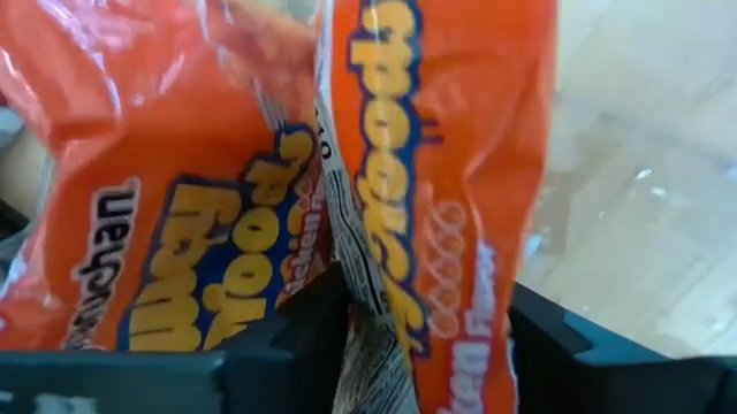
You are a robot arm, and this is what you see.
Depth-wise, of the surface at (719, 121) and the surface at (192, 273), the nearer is the surface at (192, 273).
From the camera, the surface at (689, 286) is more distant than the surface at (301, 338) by 8.2 cm.
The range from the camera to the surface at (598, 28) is 13.4 cm.
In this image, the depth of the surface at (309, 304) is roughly 7.7 cm.
